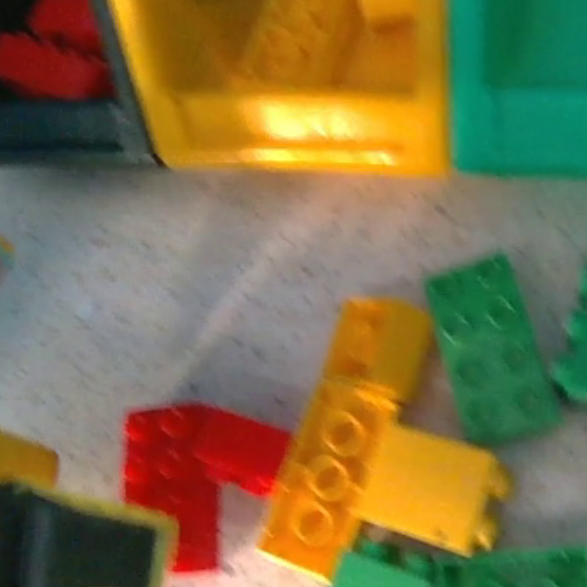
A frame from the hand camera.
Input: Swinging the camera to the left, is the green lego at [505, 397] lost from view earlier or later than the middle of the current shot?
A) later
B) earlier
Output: B)
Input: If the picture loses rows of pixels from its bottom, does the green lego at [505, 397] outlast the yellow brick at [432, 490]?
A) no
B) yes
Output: B)
